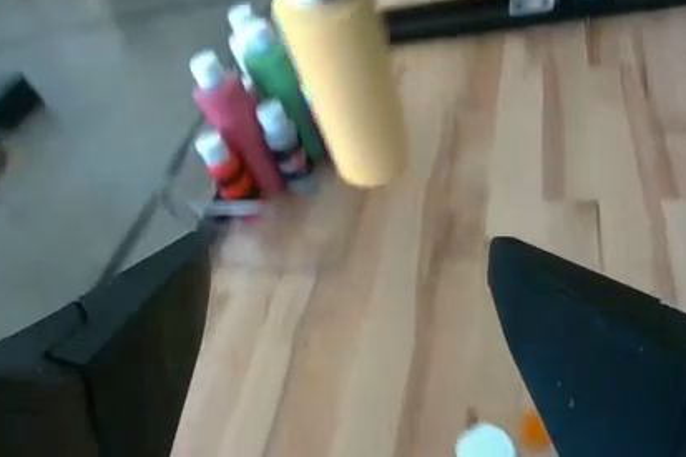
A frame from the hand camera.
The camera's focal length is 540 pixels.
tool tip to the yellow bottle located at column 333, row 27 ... 16.3 cm
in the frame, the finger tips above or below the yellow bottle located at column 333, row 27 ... below
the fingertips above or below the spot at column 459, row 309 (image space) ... above
